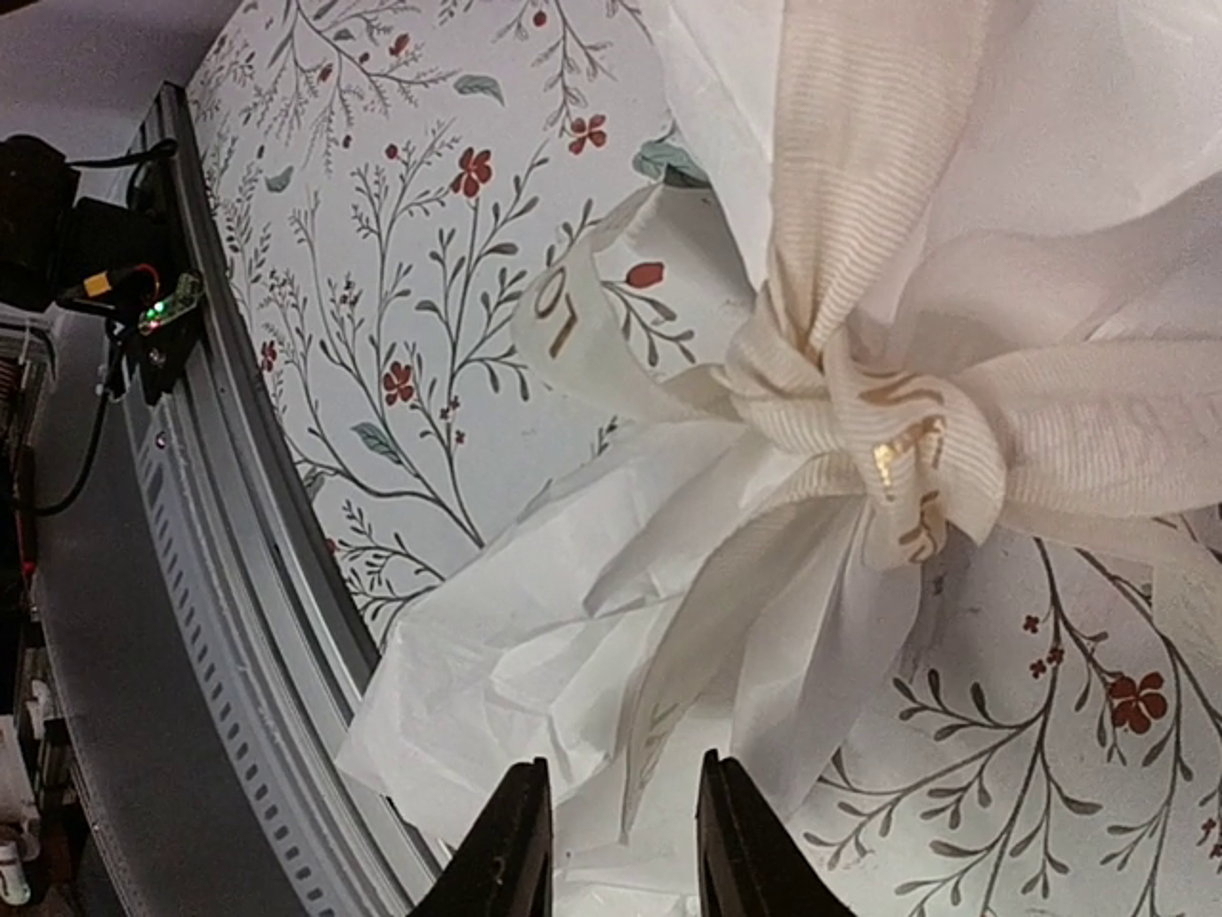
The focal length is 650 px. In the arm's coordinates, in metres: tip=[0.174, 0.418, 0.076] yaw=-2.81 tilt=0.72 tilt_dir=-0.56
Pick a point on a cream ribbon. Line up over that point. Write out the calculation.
Cream ribbon: at (1075, 444)
Where the gripper would land: (662, 759)
Offset right in the picture ≈ 0.066 m
Offset up in the picture ≈ 0.049 m
Picture right, in the arm's axes = (cos(yaw), sin(yaw)) = (cos(-2.81), sin(-2.81)) = (-0.946, -0.326)
Picture up, in the arm's axes = (-sin(yaw), cos(yaw)) = (0.326, -0.946)
Move = offset right × picture right + offset up × picture up = 0.066 × (-0.946, -0.326) + 0.049 × (0.326, -0.946) = (-0.046, -0.068) m
Target = tip + move = (0.174, 0.418) + (-0.046, -0.068) = (0.128, 0.350) m
Length of the move = √((-0.046)² + (-0.068)²) = 0.082 m
Lined up to begin with (within 0.02 m)? 0.082 ≥ 0.02, so no
